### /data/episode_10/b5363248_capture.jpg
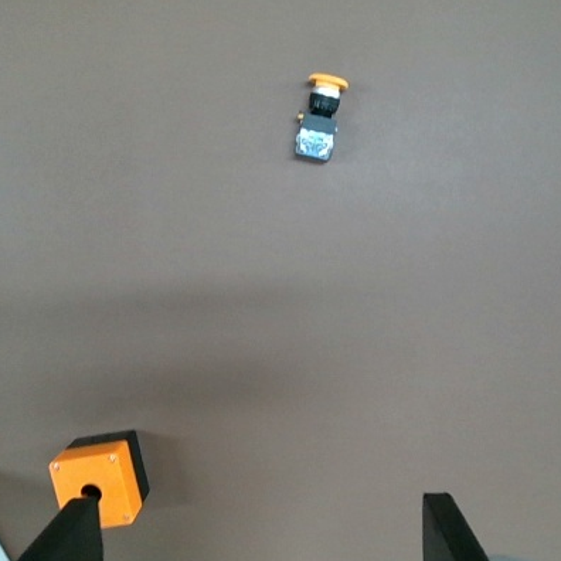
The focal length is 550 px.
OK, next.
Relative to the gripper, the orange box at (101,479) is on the left.
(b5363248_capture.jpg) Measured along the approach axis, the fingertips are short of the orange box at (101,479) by 37.2 centimeters.
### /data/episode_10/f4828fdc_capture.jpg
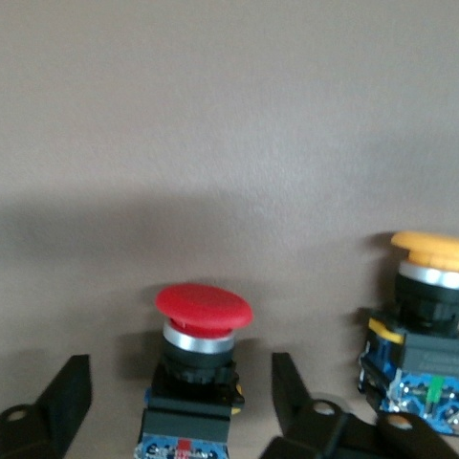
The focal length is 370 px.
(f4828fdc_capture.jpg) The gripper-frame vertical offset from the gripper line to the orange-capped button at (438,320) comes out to 2.8 centimeters up.
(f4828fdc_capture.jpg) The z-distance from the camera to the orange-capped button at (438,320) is 14.0 centimeters.
